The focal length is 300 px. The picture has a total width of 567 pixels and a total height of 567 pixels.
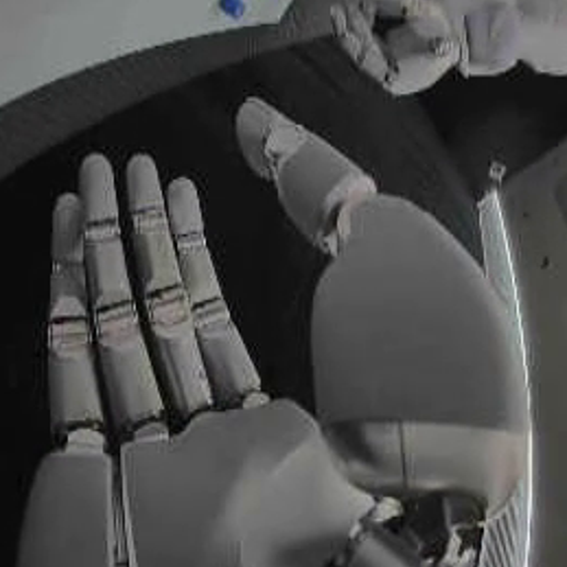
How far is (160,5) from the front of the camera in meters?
0.18

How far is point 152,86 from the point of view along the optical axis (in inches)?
10.60

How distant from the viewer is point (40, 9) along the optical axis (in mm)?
96

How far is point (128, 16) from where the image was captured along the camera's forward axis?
0.519 ft

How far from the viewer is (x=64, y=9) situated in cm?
11.0

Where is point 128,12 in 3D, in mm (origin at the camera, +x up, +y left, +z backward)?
(154, 113, -155)

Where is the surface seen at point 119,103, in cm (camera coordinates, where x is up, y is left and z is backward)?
(14.2, 16.7, -24.4)

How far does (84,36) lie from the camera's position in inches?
5.52

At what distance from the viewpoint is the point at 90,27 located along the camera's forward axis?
0.455 feet

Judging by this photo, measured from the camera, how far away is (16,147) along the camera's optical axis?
162mm

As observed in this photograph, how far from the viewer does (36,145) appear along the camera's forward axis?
0.18 metres

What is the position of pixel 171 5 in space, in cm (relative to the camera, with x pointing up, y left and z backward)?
(18.1, 9.2, -18.5)
